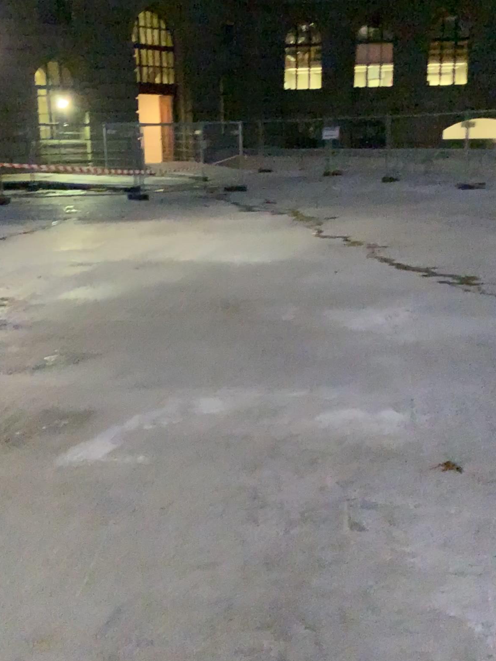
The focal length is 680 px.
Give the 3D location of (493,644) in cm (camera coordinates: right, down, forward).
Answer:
(72, 92, 202)

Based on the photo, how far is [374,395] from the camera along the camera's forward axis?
3.99 meters

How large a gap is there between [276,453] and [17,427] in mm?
1384

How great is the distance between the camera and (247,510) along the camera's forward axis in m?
2.76

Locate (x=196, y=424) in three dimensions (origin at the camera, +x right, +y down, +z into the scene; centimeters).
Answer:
(-27, 50, 362)

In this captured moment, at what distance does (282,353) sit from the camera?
15.5 feet

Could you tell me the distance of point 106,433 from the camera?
3.50m

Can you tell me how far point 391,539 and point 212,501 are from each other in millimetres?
744

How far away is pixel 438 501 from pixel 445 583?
0.55 meters

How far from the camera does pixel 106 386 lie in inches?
163

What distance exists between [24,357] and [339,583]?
3085mm

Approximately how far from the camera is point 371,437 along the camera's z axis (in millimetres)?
3435

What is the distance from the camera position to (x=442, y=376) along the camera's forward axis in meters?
4.28

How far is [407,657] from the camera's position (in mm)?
1981

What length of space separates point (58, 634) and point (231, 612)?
0.52m

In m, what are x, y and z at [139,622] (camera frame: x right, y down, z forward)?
(-0.34, 0.90, 2.13)

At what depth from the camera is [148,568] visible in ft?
7.87
